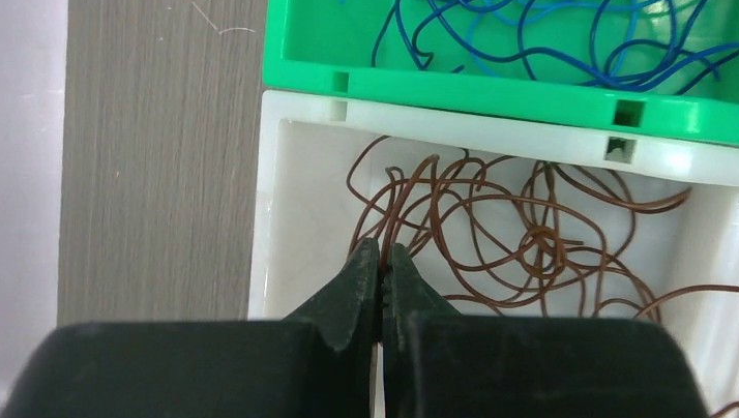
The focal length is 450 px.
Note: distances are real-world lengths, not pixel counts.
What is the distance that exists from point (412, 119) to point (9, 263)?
1.345 feet

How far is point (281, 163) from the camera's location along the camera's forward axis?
0.17m

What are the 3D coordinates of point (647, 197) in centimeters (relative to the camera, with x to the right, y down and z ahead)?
(11.4, -0.5, 17.7)

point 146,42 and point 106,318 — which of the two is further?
point 106,318

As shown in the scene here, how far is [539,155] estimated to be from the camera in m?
0.13

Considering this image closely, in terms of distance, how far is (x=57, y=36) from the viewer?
0.36 m

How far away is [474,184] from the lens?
207mm

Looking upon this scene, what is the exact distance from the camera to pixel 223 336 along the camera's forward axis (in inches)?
1.36

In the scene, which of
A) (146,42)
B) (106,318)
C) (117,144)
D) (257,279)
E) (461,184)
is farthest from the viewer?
(106,318)

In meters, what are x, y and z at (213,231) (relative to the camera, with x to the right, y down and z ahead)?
(-0.104, 0.015, 0.304)

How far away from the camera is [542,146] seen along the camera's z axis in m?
0.12

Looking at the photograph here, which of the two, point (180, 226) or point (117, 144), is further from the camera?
point (117, 144)

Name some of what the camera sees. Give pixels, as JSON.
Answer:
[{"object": "brown cable", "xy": [528, 245]}]

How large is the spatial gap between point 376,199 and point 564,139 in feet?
0.41

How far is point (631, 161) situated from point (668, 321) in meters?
0.08

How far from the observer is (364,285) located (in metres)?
0.10

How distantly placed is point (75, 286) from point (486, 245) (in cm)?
36.1

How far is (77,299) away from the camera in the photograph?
1.295 ft
